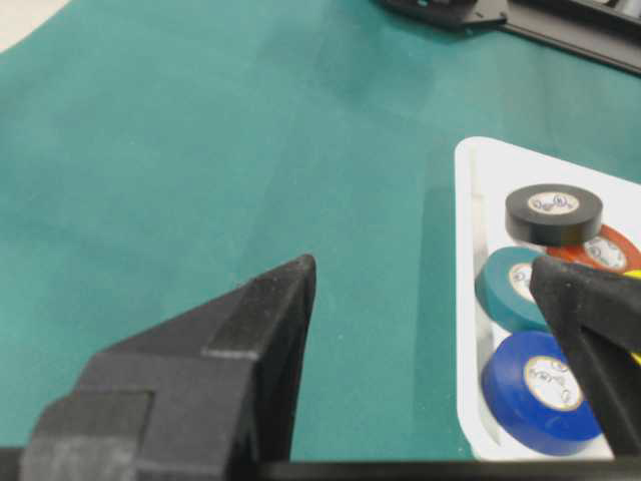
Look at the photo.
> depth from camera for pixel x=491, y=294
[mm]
Roughly 424 mm from the viewpoint.
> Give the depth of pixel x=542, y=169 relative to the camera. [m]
0.516 m.
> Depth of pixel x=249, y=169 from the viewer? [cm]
48.2 cm.
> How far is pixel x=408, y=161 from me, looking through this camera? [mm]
It's roughly 539 mm from the lens.
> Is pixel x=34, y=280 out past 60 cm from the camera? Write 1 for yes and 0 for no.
0
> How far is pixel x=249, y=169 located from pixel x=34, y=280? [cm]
Estimated: 17.6 cm.
